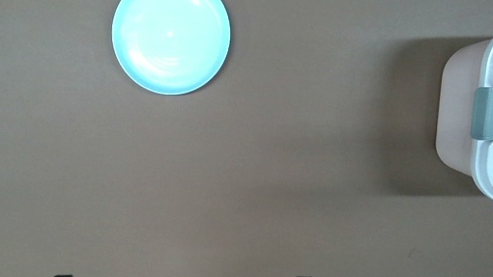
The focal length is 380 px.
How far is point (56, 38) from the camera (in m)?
0.607
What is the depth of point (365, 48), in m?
0.594
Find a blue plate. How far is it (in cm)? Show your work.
Pixel: (171, 26)
Opposite edges: (112, 33), (229, 33)
Apparent size = 229 - 112 = 117 px
Physical size ~ 18.4 cm
Distance = focal length * physical size / apparent size = 380 * 18.4 / 117 = 59.8 cm
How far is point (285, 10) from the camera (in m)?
0.588
